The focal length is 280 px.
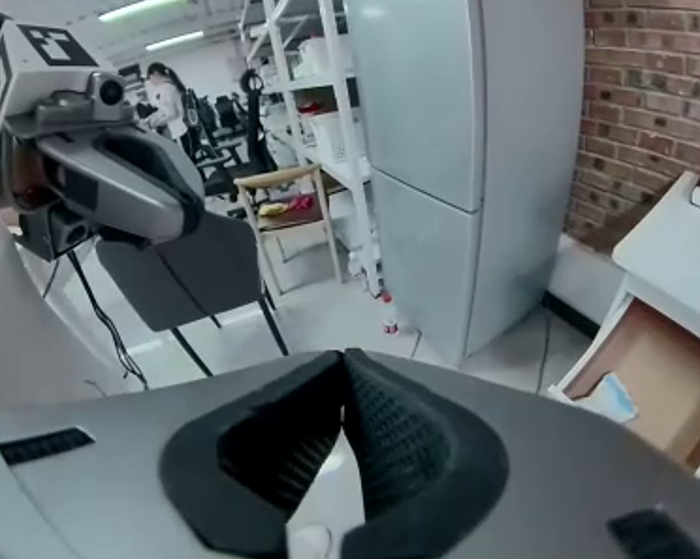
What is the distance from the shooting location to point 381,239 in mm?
1484

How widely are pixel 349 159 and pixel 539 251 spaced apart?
3.151ft

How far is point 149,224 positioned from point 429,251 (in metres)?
1.051

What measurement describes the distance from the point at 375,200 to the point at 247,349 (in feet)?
3.548

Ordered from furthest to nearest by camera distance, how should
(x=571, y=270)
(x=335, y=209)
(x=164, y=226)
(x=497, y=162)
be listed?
(x=335, y=209)
(x=571, y=270)
(x=497, y=162)
(x=164, y=226)

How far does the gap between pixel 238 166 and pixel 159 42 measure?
4966mm

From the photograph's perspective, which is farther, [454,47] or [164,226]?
[454,47]

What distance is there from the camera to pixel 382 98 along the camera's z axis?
89.4cm

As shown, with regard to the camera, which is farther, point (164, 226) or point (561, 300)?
point (561, 300)

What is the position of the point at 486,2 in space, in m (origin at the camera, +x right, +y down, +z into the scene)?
(0.339, -0.625, 0.436)

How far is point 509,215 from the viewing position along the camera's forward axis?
880 mm

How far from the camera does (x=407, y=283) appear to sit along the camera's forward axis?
1413 mm

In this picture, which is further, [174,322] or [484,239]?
[174,322]

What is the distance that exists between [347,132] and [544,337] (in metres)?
1.422

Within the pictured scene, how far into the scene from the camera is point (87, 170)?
11.9 centimetres

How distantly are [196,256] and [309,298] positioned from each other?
1.022 meters

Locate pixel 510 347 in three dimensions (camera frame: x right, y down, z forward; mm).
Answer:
(795, 365, 1369)

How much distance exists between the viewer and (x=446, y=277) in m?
1.069

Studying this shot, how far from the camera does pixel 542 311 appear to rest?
1468 mm

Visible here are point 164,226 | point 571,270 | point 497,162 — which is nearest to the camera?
point 164,226

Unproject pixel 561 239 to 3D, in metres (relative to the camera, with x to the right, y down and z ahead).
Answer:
(1.057, -0.147, 1.251)

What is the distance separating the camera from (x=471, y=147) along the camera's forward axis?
2.182 ft

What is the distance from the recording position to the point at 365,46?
0.814 metres
